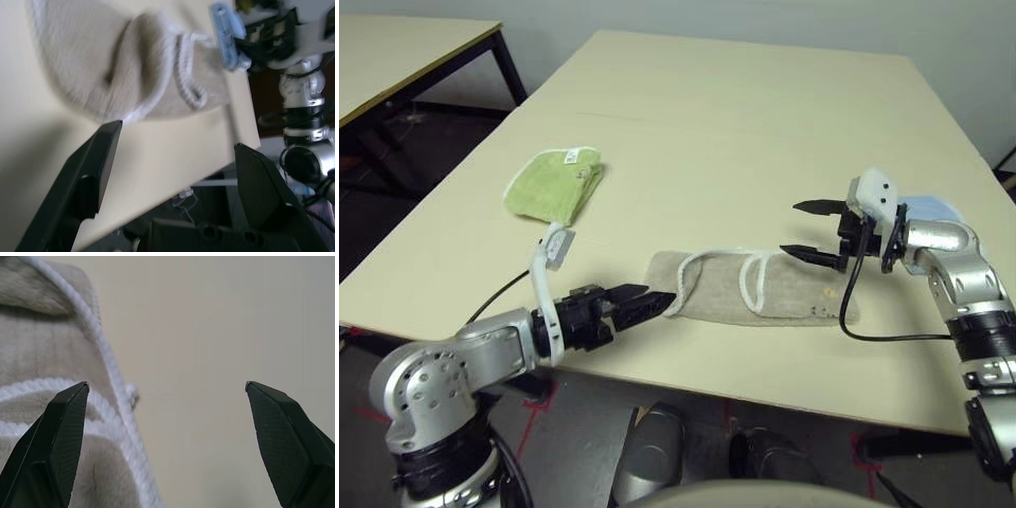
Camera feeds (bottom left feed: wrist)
Pick the farther one: the surface at (322, 475) or the surface at (7, 358).
A) the surface at (322, 475)
B) the surface at (7, 358)
Answer: B) the surface at (7, 358)
Let me know the depth of the surface at (92, 371).
A) 14.3 in
B) 8.0 in
Answer: B) 8.0 in
Please report the distance between the lens and the surface at (97, 379).
A) 7.9 in
B) 12.2 in
Answer: A) 7.9 in
Where along the depth axis is the surface at (1, 381), counting from the camera?
A) 7.0 in
B) 11.7 in
C) 4.2 in
D) 19.5 in
Answer: A) 7.0 in
which one closer to camera, the surface at (10, 420) or the surface at (289, 434)?
A) the surface at (289, 434)
B) the surface at (10, 420)
Answer: A) the surface at (289, 434)
